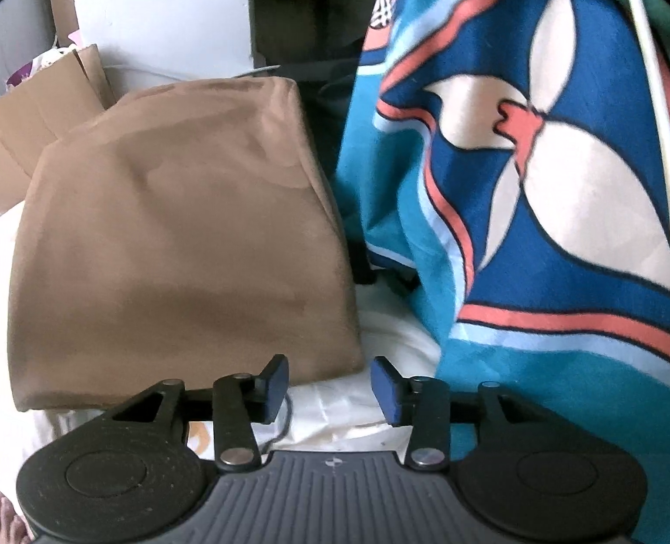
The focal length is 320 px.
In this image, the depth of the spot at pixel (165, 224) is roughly 17.7cm.
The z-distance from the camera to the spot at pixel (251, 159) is 20.8cm.
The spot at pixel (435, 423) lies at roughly 7.0cm from the camera.
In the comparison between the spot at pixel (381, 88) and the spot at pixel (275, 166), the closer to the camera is the spot at pixel (381, 88).
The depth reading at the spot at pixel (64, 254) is 16.1cm.
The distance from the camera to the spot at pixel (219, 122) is 22.9cm.
